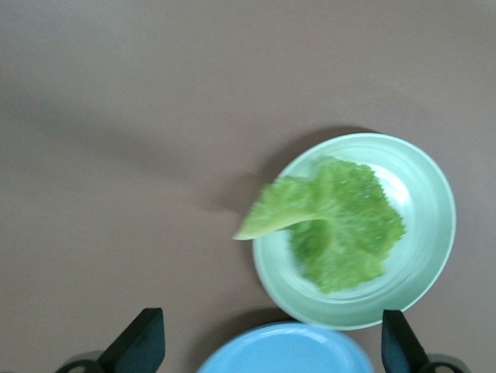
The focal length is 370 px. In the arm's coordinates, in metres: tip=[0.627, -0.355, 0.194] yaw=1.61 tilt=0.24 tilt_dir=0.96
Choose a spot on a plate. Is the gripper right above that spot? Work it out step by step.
Plate: pixel (294, 368)
Where the gripper would land: (249, 227)
Offset right in the picture ≈ 0.042 m
Offset up in the picture ≈ -0.180 m
Picture right, in the arm's axes = (cos(yaw), sin(yaw)) = (cos(1.61), sin(1.61)) = (-0.039, 0.999)
Picture up, in the arm's axes = (-sin(yaw), cos(yaw)) = (-0.999, -0.039)
Move = offset right · picture right + offset up · picture up = 0.042 · (-0.039, 0.999) + (-0.180) · (-0.999, -0.039) = (0.178, 0.049) m
Target = tip + move = (0.627, -0.355) + (0.178, 0.049) = (0.805, -0.306) m
Length of the move = √(0.178² + 0.049²) = 0.185 m
Lined up (within 0.02 m)? 0.185 ≥ 0.02, so no
